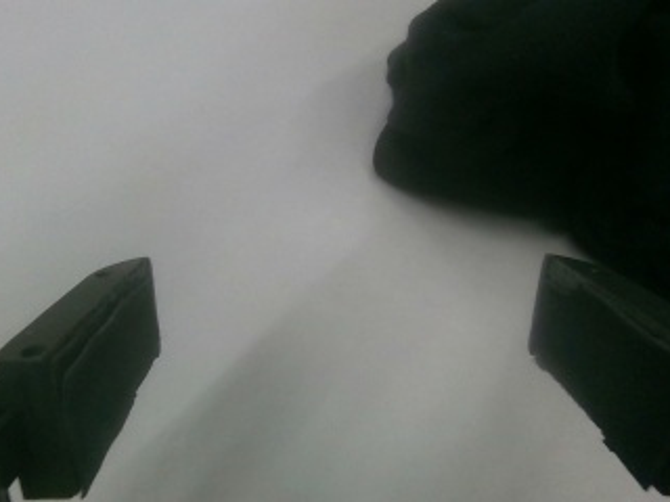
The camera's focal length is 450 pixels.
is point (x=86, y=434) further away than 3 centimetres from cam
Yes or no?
Yes
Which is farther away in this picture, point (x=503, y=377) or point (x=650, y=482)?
point (x=503, y=377)
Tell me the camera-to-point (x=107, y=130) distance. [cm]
18.5
